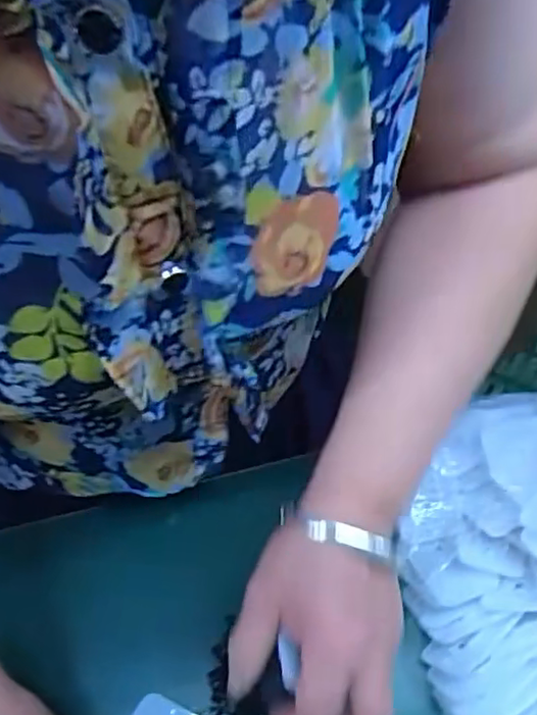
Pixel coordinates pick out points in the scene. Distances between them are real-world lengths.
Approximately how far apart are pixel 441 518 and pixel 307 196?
0.250 metres

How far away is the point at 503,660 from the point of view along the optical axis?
0.382m

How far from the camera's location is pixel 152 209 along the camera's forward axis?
25.4 centimetres

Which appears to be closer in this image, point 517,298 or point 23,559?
point 517,298

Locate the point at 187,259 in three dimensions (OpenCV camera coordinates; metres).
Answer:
(-0.031, -0.031, 0.271)

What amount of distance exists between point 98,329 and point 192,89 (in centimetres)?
8.9

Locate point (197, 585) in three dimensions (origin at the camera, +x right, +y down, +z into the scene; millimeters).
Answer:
(-52, 168, 449)

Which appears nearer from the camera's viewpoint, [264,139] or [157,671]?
[264,139]

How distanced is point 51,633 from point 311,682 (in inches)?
8.76

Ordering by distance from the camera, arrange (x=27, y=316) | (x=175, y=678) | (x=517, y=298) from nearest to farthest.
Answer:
(x=27, y=316) < (x=517, y=298) < (x=175, y=678)

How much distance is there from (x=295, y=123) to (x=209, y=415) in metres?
0.189

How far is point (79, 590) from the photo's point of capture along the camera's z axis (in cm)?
43.6

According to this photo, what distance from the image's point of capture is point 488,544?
0.420m

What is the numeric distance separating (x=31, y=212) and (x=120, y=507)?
0.939 feet

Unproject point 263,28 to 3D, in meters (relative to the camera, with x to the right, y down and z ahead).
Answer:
(-0.002, -0.092, 0.239)

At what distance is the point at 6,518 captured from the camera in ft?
1.615

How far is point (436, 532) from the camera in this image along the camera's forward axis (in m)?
0.435

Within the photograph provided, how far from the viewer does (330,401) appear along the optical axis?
0.641 meters

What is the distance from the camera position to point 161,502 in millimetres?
480

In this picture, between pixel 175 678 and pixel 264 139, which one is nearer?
pixel 264 139

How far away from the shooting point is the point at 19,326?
10.22 inches

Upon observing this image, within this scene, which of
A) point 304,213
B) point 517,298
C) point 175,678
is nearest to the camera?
point 304,213

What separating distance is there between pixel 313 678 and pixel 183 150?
0.219m
